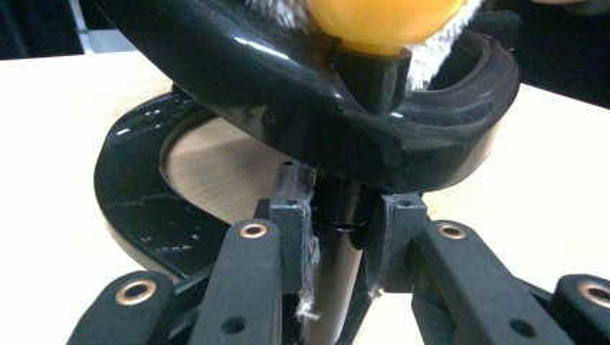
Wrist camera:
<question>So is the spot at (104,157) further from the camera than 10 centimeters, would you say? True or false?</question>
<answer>True.</answer>
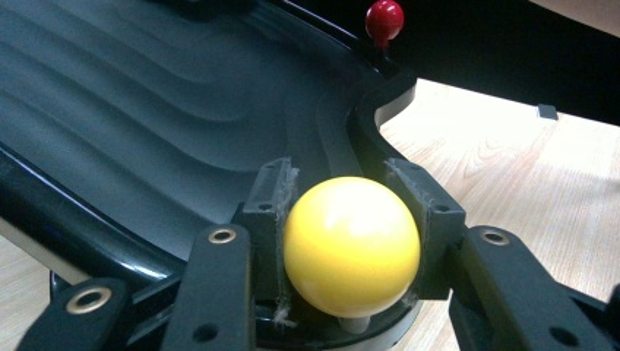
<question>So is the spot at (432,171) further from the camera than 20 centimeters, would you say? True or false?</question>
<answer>True.</answer>
